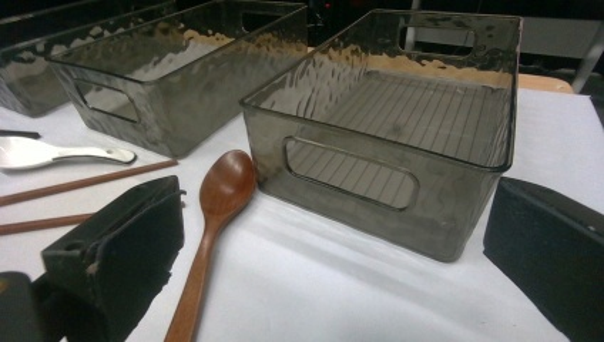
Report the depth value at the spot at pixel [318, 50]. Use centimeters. Approx. 27.2 centimeters.
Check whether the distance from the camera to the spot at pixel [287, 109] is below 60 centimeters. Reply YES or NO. YES.
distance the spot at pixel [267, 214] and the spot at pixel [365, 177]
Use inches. Approx. 3.3 inches.
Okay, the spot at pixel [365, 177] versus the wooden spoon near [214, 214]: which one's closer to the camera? The wooden spoon near [214, 214].
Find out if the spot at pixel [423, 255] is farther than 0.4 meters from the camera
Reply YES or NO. NO.
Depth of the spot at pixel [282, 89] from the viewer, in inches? Approx. 9.4 inches.
